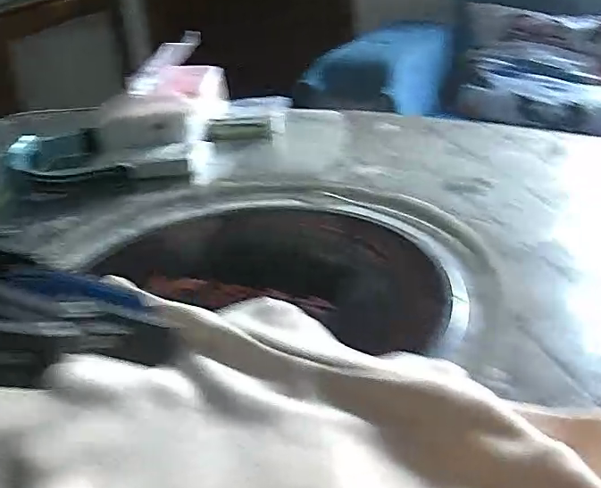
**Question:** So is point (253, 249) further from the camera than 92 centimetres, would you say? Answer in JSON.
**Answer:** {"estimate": false}

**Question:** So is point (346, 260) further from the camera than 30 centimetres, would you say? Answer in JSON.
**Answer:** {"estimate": true}

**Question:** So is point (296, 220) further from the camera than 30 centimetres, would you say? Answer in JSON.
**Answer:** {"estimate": true}

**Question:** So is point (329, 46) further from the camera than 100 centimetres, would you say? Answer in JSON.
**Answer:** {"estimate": true}

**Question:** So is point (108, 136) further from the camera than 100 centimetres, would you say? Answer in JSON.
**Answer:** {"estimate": false}

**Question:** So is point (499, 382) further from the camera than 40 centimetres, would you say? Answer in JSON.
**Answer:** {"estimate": false}

